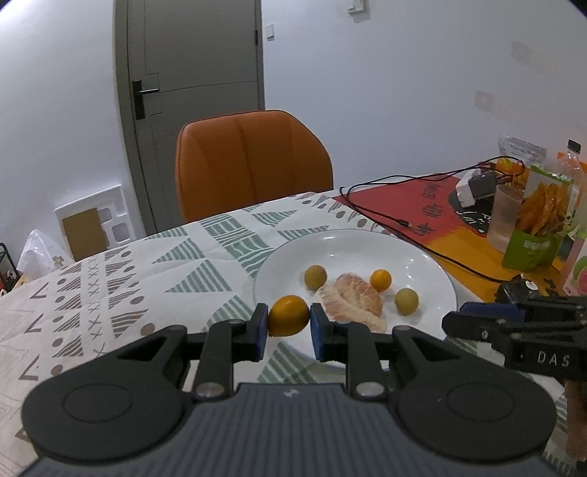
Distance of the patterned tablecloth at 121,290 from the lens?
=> 30.5 centimetres
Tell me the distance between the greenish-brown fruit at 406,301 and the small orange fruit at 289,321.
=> 17.2 centimetres
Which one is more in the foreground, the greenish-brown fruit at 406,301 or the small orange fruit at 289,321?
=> the small orange fruit
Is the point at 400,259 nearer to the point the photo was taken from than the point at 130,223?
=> yes
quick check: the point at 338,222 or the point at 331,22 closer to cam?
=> the point at 338,222
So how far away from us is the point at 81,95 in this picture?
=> 97.0 centimetres
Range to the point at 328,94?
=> 110.1 centimetres
